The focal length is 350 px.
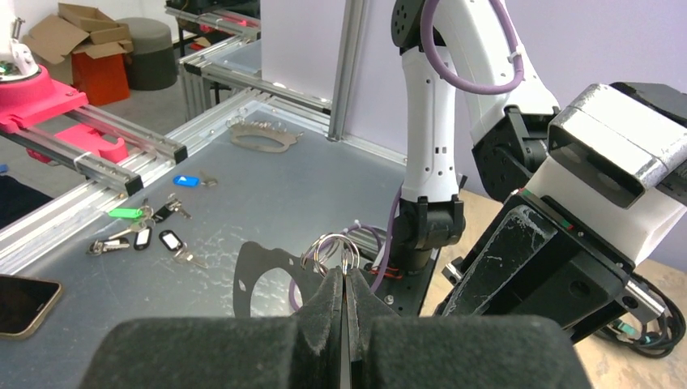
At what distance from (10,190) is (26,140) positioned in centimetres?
15.7

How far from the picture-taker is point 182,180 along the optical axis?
2.091ft

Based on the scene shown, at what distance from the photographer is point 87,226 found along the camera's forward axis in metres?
0.542

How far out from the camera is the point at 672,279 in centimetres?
63.7

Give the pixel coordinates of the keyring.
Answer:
(326, 253)

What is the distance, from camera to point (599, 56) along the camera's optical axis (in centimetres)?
54.3

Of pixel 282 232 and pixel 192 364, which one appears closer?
pixel 192 364

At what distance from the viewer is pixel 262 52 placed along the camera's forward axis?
101.6cm

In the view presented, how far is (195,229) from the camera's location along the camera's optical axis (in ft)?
1.851

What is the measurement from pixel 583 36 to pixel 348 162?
458mm

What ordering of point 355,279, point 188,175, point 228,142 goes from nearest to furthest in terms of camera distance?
point 355,279 < point 188,175 < point 228,142

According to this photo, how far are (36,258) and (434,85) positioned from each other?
1.951ft

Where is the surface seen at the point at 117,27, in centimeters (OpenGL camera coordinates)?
(-140.6, 103.0, -209.9)

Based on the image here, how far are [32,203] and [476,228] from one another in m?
0.881

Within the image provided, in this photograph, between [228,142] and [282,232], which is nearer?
[282,232]

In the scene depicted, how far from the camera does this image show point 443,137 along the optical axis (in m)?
0.451

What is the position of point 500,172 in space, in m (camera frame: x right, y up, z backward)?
(0.124, 0.022, -0.289)

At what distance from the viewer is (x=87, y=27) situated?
1999 millimetres
